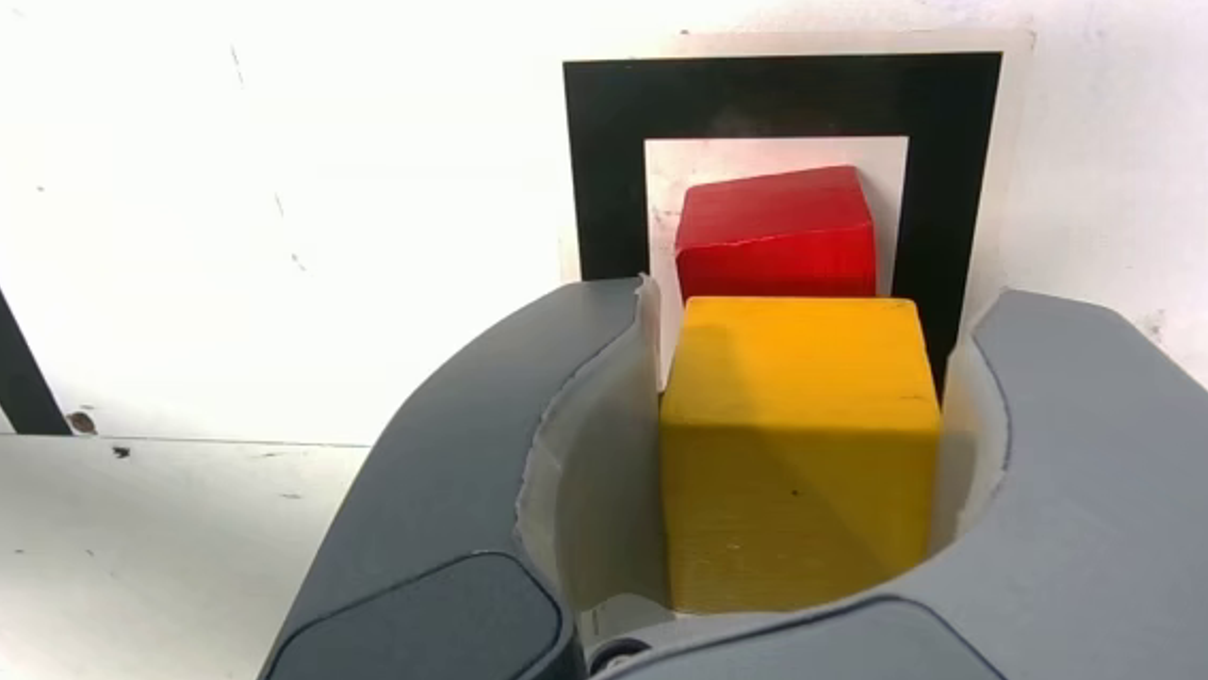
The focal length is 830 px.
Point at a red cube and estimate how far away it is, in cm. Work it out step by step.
Pixel: (793, 235)
Opposite edges: (677, 237), (871, 230)
Apparent size = sqrt((871 - 677)^2 + (237 - 230)^2) = 194 px
True size: about 3.9 cm
Distance = focal length * true size / apparent size = 830 * 3.9 / 194 = 16.7 cm
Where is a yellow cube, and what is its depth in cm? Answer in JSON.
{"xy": [755, 491], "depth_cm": 12.5}
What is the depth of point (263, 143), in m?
0.208
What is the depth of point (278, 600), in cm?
29.3
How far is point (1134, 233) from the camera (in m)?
0.198
